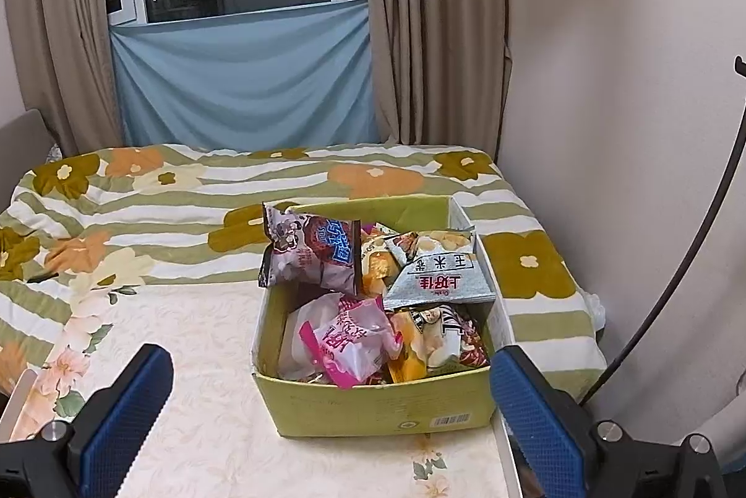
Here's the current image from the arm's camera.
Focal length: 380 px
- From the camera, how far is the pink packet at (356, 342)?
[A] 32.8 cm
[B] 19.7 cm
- A
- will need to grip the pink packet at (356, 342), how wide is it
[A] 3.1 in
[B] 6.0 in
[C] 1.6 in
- A
